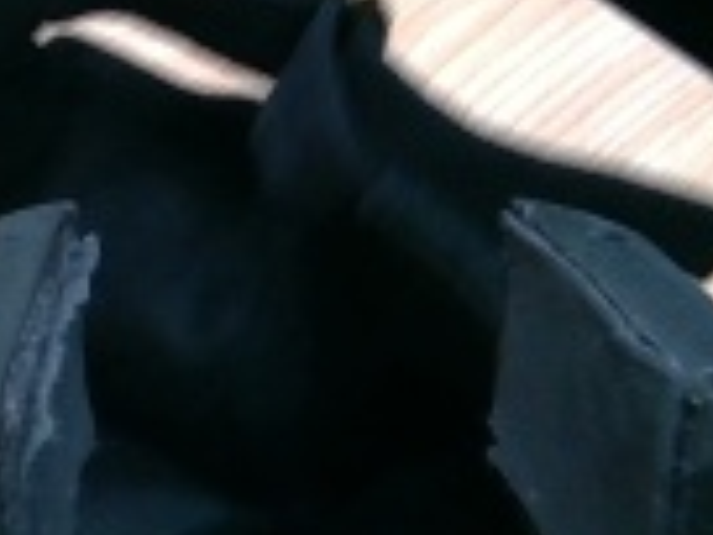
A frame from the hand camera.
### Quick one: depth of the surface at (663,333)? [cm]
8.3 cm

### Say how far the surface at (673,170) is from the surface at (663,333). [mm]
302 mm

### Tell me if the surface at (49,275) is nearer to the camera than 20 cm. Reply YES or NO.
YES

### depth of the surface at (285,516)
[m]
0.219 m

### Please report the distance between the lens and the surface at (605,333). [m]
0.087 m

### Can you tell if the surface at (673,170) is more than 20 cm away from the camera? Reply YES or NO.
YES

